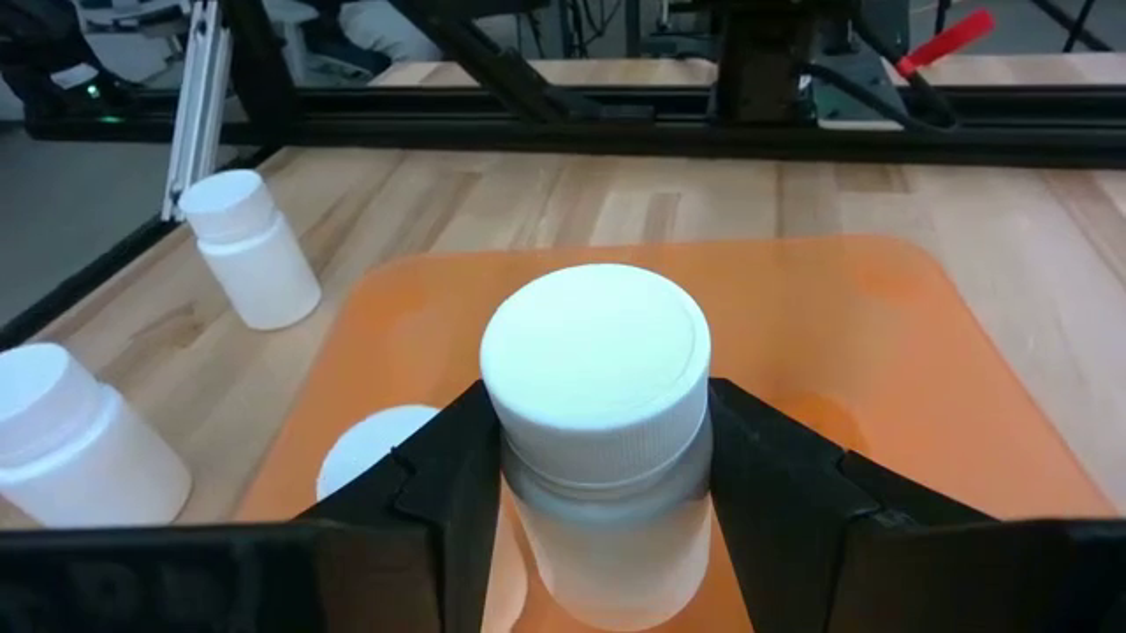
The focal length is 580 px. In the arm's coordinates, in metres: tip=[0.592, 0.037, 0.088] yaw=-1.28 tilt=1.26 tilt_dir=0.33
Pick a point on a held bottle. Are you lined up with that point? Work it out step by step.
Held bottle: at (599, 438)
Going straight down, the gripper lands at: (613, 410)
Gap right in the picture ≈ -0.003 m
Gap up in the picture ≈ -0.014 m
Picture right, in the arm's axes = (cos(yaw), sin(yaw)) = (cos(-1.28), sin(-1.28)) = (0.287, -0.958)
Picture up, in the arm's axes = (-sin(yaw), cos(yaw)) = (0.958, 0.287)
Move = gap right × picture right + gap up × picture up = -0.003 × (0.287, -0.958) + (-0.014) × (0.958, 0.287) = (-0.014, -0.001) m
Target = tip + move = (0.592, 0.037) + (-0.014, -0.001) = (0.578, 0.036) m
Distance to move = √((-0.014)² + (-0.001)²) = 0.014 m
Lined up (within 0.02 m)? 0.014 < 0.02, so yes
